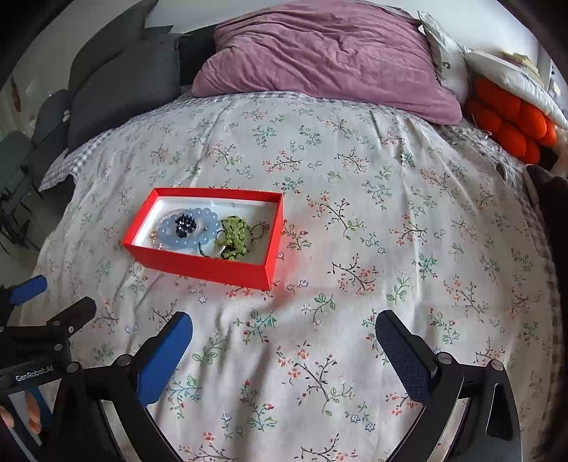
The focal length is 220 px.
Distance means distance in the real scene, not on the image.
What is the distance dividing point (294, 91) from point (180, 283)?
0.522 metres

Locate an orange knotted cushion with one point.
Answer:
(511, 117)

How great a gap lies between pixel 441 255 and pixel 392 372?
0.166 meters

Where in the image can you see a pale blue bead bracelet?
(194, 233)

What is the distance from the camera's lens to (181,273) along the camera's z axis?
239 mm

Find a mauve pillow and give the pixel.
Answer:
(320, 57)

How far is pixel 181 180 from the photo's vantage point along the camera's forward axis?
32.4 cm

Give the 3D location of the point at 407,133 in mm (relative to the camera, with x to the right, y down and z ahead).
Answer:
(242, -233, 340)

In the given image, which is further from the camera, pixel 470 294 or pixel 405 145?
pixel 405 145

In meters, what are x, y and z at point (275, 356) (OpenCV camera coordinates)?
(-0.009, 0.100, 0.189)

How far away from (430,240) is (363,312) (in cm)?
14.7

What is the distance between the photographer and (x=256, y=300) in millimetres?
225

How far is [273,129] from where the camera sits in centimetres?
34.9

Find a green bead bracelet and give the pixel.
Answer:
[236,236]

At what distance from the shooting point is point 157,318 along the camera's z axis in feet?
0.693

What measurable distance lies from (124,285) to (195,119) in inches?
14.63

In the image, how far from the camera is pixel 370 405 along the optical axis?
156 mm

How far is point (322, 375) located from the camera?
17.9cm

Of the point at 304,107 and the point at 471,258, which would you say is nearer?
the point at 471,258

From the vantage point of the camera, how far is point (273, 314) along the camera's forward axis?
21.4cm

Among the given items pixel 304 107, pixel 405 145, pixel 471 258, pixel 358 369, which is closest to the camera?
pixel 358 369
